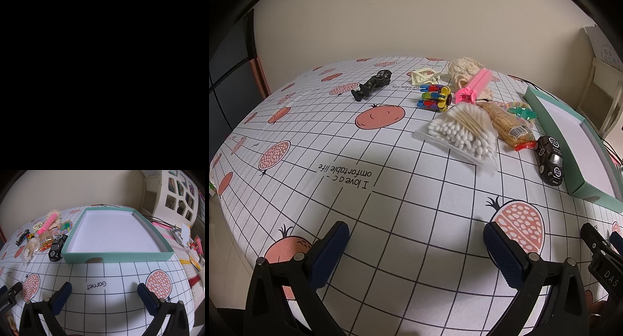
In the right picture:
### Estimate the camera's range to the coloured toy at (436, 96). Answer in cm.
approximately 18.7 cm

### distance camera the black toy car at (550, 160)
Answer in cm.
approximately 13.4 cm

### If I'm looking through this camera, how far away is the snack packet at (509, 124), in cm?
approximately 16.1 cm

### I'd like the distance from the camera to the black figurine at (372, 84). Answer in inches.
approximately 9.1 in

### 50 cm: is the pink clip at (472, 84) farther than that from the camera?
no

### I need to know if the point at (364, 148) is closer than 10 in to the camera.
yes

